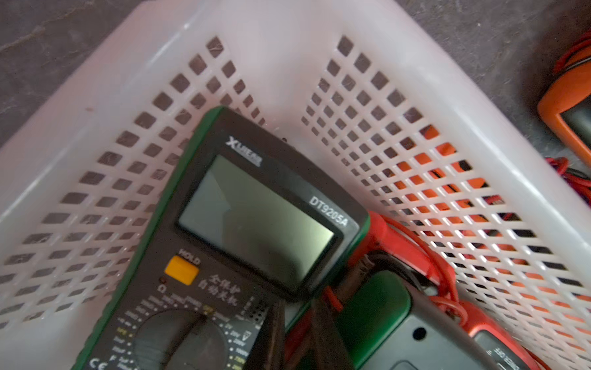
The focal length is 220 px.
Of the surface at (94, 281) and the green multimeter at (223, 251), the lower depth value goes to the green multimeter at (223, 251).
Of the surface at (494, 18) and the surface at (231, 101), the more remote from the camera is the surface at (494, 18).
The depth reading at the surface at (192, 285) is 0.100 m.
